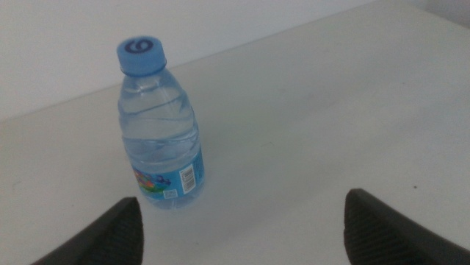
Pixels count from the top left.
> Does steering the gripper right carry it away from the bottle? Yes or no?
yes
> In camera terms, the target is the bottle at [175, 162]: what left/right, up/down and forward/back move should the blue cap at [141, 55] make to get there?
1 centimeter right, 8 centimeters down, 5 centimeters forward
